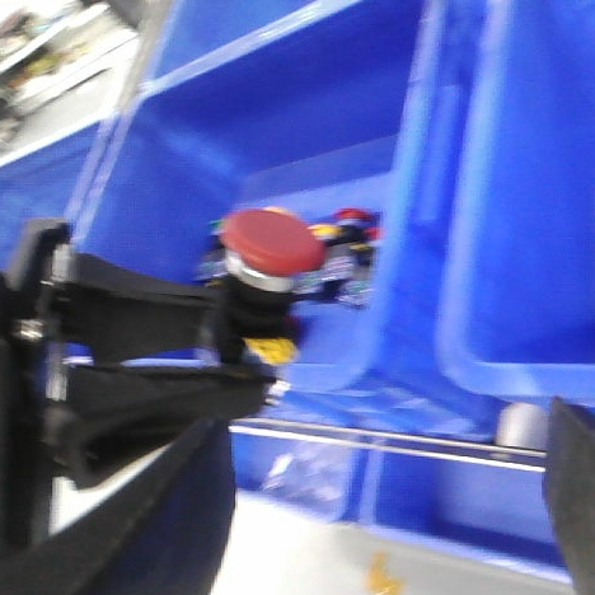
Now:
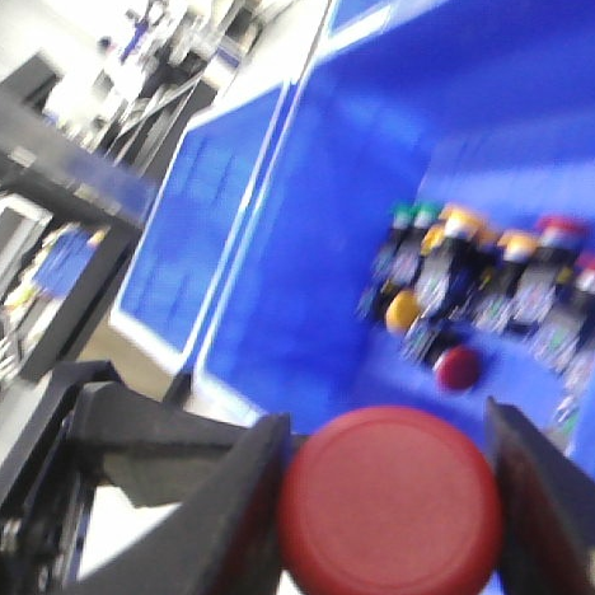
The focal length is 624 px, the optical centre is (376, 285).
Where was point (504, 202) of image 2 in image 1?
[306, 210]
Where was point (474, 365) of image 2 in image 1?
[296, 326]
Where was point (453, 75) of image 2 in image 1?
[262, 109]
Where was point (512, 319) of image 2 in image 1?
[324, 280]
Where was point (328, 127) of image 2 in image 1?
[153, 153]
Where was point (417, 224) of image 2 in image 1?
hidden
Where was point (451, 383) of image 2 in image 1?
hidden
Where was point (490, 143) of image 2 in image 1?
[291, 169]
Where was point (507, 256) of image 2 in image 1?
[318, 236]
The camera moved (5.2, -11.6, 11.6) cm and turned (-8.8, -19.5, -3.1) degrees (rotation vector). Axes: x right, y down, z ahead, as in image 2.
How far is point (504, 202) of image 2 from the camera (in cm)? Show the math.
Same point in image 1: (306, 210)
Lens distortion: small
Corrected for the turn = (306, 210) rotated by (8.8, 19.5, 3.1) degrees = (530, 109)
Parallax in y = 109 - 202 = -93 px
Pixels from centre = 109 - 285 = -176 px
Depth = (focal length * move down - pixels from centre * move ahead) / parallax = (624 * (-11.6) - (-176) * 11.6) / (-93) = (-7238.4 - (-2041.6)) / (-93) = -5196.8 / (-93) = 55.9 cm
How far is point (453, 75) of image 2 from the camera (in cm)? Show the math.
Same point in image 1: (262, 109)
Lens distortion: small
Corrected for the turn = (262, 109) rotated by (8.8, 19.5, 3.1) degrees = (489, -1)
Parallax in y = -1 - 75 = -76 px
Pixels from centre = -1 - 285 = -286 px
Depth = (focal length * move down - pixels from centre * move ahead) / parallax = (624 * (-11.6) - (-286) * 11.6) / (-76) = (-7238.4 - (-3317.6)) / (-76) = -3920.8 / (-76) = 51.6 cm
